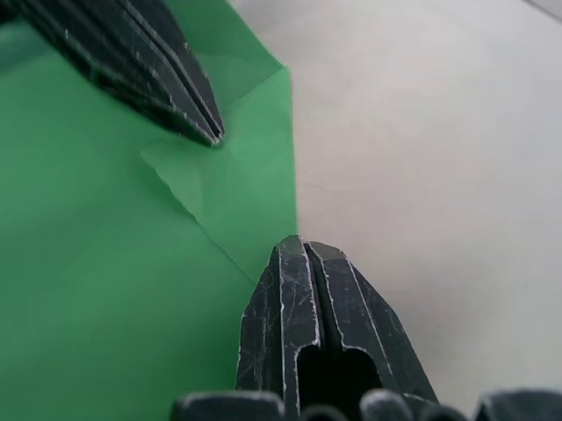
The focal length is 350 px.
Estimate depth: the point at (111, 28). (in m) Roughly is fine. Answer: 0.09 m or so.
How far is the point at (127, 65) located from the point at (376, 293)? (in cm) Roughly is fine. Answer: ~9 cm
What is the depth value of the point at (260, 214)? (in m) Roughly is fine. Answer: The point at (260, 214) sits about 0.11 m away.
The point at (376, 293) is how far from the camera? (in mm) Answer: Looks like 69 mm.
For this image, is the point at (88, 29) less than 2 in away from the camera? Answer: No.
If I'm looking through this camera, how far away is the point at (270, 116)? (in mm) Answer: Somewhere near 135 mm.
